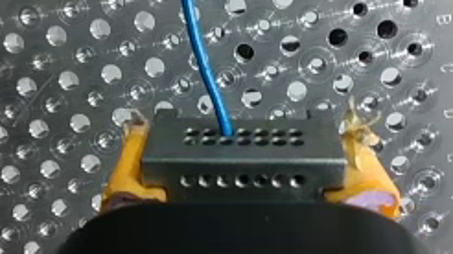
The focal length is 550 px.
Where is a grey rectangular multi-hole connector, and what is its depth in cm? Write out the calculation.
Position in the image: (278, 162)
Edges: (144, 156), (343, 156)
Size in the image = 343 - 144 = 199 px
True size ≈ 4.1 cm
Depth = focal length · true size / size in the image = 550 · 4.1 / 199 = 11.3 cm
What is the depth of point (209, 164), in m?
0.112
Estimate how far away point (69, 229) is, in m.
0.270
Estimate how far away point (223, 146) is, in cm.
11.7
